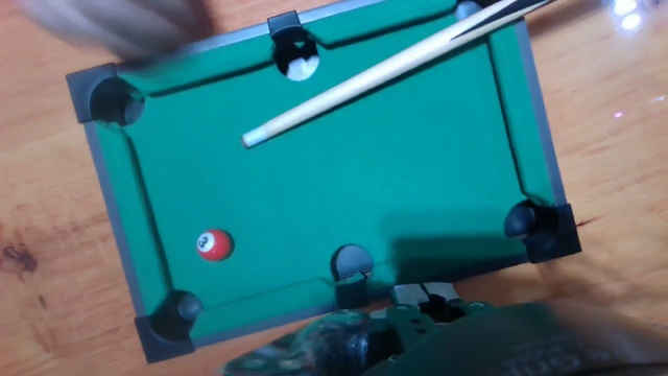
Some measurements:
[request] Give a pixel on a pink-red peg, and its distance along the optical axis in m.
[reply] not in frame
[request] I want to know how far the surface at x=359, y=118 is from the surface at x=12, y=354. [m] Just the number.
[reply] 0.382
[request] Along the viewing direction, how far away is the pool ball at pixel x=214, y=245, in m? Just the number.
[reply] 0.370
